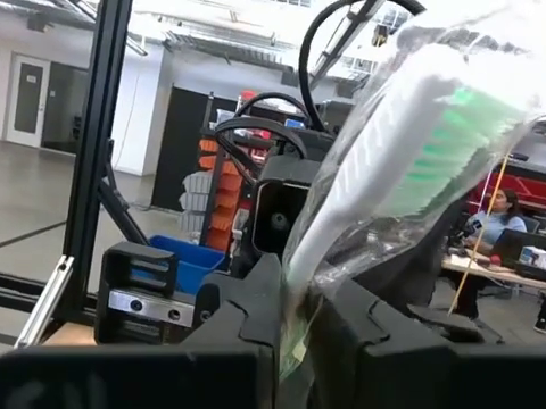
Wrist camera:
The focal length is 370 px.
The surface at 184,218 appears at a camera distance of 2.81 m.
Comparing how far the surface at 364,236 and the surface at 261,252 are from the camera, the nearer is the surface at 364,236.
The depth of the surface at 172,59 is 4.67 m.
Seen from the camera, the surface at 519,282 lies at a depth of 2.26 m.
